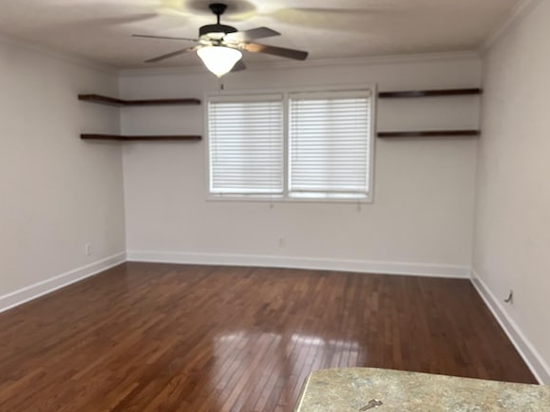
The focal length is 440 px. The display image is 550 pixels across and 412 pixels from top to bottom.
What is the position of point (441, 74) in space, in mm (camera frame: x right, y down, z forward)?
(1884, -1489, 4994)

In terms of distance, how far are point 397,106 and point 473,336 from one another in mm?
2743

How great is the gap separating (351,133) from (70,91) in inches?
128

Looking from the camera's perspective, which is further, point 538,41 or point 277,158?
point 277,158

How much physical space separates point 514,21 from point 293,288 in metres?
3.17

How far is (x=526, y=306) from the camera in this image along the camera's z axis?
10.2 feet

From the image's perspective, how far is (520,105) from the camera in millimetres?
3387

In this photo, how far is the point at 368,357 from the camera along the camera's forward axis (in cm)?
312

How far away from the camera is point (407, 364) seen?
9.89 ft

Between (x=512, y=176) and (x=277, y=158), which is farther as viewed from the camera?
(x=277, y=158)

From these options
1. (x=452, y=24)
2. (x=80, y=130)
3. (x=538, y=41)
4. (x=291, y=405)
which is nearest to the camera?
(x=291, y=405)

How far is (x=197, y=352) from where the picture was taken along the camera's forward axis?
10.5ft

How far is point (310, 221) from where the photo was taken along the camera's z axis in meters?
5.53

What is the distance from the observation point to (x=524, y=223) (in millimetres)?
3186

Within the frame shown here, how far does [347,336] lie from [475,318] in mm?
1254

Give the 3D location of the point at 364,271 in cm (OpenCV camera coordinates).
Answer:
(110, 80, 539)

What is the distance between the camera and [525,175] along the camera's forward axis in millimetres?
3186

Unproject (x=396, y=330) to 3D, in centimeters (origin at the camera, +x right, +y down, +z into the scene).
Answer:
(100, 102, 361)

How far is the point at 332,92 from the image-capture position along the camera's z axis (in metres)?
5.30

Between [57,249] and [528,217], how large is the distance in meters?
4.49

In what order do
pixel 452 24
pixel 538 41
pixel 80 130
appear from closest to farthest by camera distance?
pixel 538 41, pixel 452 24, pixel 80 130

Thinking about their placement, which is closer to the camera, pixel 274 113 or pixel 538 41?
pixel 538 41

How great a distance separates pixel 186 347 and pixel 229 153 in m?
2.98
